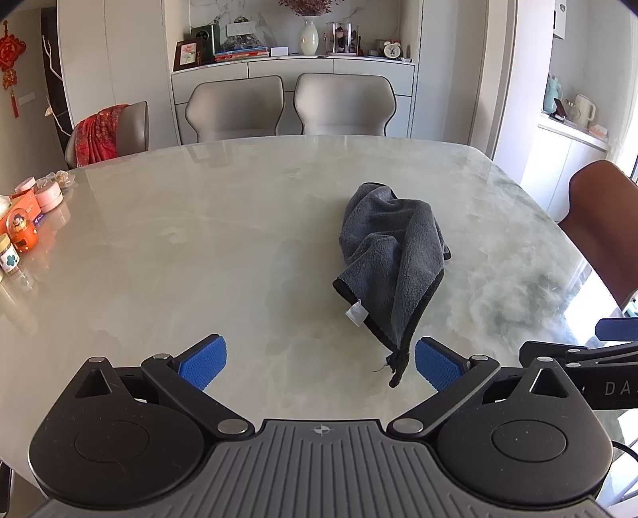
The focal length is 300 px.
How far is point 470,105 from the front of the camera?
1.253m

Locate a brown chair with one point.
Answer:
[602,223]

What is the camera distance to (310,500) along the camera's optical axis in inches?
1.57

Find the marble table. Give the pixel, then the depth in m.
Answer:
(199, 239), 0.403 m

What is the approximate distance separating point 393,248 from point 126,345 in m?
0.303

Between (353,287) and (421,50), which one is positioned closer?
(353,287)

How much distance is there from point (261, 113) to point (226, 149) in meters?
0.558

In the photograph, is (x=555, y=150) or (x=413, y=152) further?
(x=555, y=150)

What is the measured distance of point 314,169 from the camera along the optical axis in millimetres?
574

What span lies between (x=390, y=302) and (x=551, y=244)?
374 millimetres

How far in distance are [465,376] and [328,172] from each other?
537mm

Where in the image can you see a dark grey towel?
(393,247)

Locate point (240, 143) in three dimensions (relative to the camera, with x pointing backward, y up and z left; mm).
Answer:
(-709, 331, 208)

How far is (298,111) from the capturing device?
3.712 feet

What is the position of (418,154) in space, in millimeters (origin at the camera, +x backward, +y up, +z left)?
(-665, 284, -239)

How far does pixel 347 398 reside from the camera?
239 millimetres

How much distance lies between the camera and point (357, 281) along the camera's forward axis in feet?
0.946

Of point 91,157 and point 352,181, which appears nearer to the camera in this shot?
point 352,181

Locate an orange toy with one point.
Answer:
[24,231]

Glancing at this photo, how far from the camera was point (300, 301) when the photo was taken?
0.319m

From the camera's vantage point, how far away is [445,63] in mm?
1116
